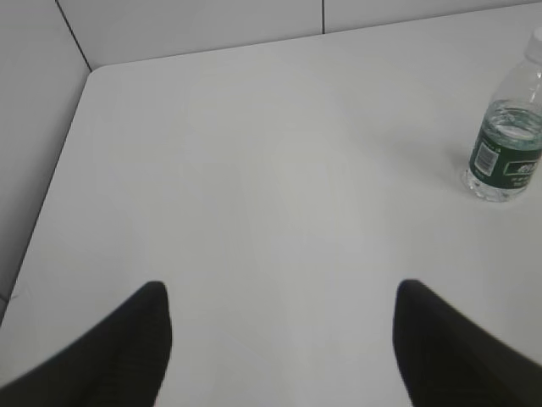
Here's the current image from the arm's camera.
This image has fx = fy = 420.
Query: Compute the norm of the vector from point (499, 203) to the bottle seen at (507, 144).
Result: 79 mm
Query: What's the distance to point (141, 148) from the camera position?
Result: 561 mm
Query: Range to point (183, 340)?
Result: 372 mm
